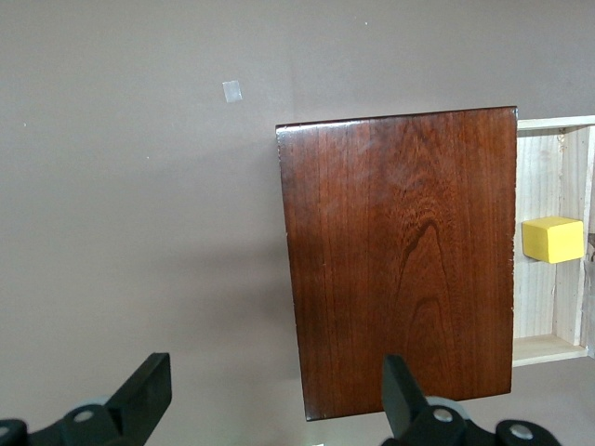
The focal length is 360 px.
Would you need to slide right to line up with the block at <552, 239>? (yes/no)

yes

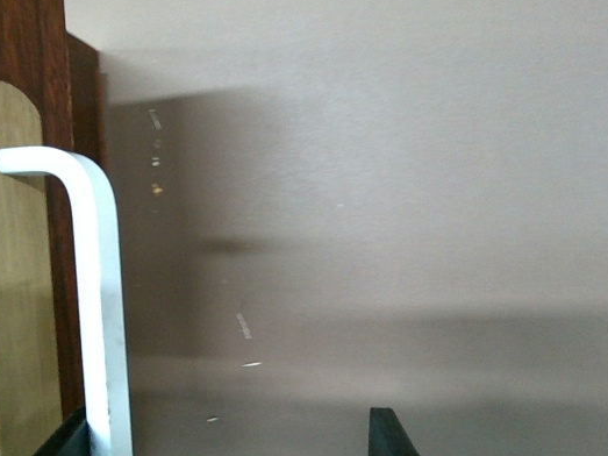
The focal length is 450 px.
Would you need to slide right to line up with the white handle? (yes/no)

no

